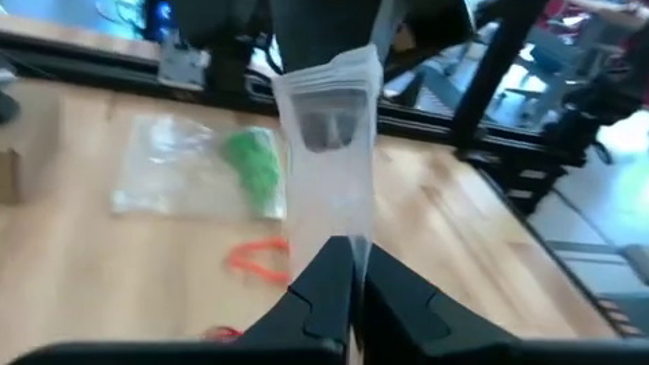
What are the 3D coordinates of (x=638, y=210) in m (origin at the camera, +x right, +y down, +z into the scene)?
(2.020, 0.182, 2.842)

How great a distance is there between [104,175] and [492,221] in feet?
1.41

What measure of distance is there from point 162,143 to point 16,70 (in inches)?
7.58

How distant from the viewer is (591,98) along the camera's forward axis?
0.71 meters

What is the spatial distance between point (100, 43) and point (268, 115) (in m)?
0.26

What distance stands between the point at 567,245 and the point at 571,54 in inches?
63.45

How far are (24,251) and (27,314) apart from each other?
5.6 centimetres

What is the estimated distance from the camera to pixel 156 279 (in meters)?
0.32

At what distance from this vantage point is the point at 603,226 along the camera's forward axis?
2480mm

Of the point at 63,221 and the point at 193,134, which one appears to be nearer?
the point at 63,221

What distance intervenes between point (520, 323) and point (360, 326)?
36.8 centimetres

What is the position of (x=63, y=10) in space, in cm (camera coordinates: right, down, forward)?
(-154.5, -102.2, 251.7)

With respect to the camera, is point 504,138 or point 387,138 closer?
point 387,138

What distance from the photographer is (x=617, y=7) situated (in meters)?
2.89

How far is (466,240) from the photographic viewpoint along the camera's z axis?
0.48m

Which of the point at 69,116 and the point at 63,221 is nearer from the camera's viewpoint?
the point at 63,221

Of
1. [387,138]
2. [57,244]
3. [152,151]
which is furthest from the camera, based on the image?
[387,138]

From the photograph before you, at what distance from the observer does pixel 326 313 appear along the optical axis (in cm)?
6.6

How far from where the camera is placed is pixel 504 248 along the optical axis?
0.49 metres

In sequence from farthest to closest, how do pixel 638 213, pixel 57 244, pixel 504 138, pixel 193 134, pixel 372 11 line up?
1. pixel 638 213
2. pixel 504 138
3. pixel 193 134
4. pixel 57 244
5. pixel 372 11

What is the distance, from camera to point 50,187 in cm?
35.4

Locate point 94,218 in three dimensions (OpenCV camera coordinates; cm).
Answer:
(-18.5, 2.9, 34.3)

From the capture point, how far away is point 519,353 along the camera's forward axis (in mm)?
37
